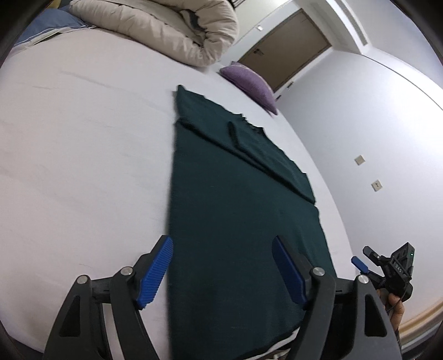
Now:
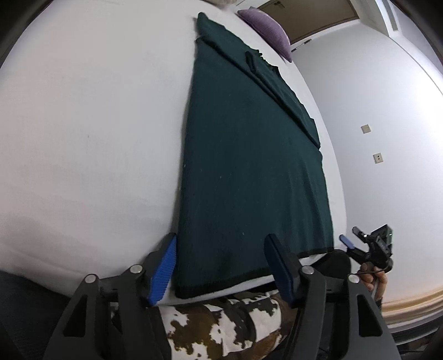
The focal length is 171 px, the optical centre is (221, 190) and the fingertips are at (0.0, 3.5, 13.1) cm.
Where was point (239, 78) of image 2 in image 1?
[221, 159]
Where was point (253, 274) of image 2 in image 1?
[246, 353]
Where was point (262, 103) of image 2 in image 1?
[249, 181]
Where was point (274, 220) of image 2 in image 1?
[268, 302]
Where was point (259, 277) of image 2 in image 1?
[255, 355]
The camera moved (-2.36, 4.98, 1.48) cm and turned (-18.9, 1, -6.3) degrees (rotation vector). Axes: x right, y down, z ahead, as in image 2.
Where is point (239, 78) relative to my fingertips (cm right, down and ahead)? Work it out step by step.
Match in image 1: (221, 159)
Lens distortion: too large to triangulate
Estimated depth ≈ 25.0 cm
Right of the camera ≈ 3.1 cm
Down from the camera ≈ -19.7 cm
Offset = (right, down, depth) - fingertips = (3.1, -19.7, 25.0) - (0.0, 3.5, 13.1) = (3.1, -23.2, 11.9) cm
Would the fingertips close on that exact spot? no
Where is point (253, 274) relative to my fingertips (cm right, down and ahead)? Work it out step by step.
Match in image 1: (246, 353)
Lens distortion: large, but it mostly cancels out here
With the camera's turn undone = (246, 353) rotated by (18.9, -1, 6.3) degrees = (227, 270)
Shift in x = 227 - 253 = -26 px
Pixels from centre = 227 - 221 = 6 px
Depth = (focal length · move right - pixels from centre · move ahead) / shift = (171 · (-2.36) - 6 · 1.48) / (-26) = (-403.56 - 8.88) / (-26) = -412.44 / (-26) = 15.9 cm
Right of the camera ≈ 3.3 cm
Down from the camera ≈ 8.7 cm
Offset = (right, down, depth) - fingertips = (3.3, 8.7, 15.9) - (0.0, 3.5, 13.1) = (3.3, 5.2, 2.8) cm
Would the fingertips close on that exact spot? no
